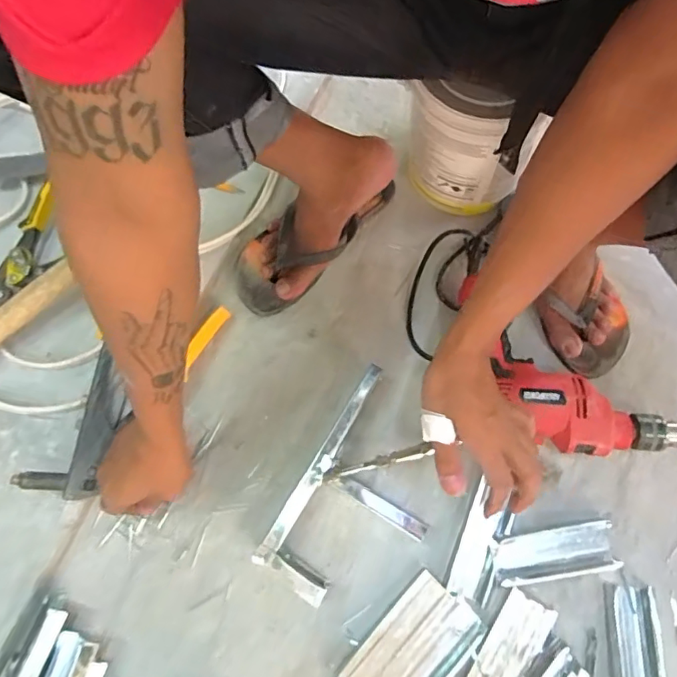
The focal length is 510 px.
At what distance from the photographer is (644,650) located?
0.52 meters

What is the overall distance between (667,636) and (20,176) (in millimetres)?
940

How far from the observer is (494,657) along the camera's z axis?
527 mm

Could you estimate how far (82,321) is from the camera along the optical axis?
669mm

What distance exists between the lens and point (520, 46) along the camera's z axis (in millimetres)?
440

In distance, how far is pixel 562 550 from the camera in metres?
0.55

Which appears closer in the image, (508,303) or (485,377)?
(508,303)

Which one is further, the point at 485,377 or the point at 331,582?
the point at 331,582

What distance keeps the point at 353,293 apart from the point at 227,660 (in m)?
0.42

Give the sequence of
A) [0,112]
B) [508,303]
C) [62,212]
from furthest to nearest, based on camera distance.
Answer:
1. [0,112]
2. [508,303]
3. [62,212]

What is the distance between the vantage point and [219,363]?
0.67 metres

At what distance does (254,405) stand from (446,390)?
0.967ft

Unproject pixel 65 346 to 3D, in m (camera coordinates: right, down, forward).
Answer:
(-0.323, 0.005, 0.656)

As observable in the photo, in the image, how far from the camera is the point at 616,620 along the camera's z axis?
522 millimetres

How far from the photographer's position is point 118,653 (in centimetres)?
57.9

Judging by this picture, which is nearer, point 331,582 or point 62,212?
point 62,212

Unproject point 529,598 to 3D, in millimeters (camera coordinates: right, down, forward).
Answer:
(200, 266, 538)

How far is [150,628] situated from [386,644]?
24.7 cm

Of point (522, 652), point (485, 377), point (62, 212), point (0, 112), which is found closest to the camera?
point (62, 212)

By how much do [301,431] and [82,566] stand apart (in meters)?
0.27

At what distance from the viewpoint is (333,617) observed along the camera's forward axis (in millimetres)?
571

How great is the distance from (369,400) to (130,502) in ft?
0.89

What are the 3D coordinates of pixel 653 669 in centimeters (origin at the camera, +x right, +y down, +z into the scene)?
(31.4, 32.6, 50.8)
